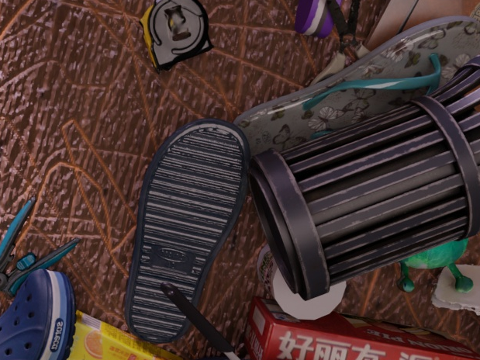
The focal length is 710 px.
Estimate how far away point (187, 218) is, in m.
0.711
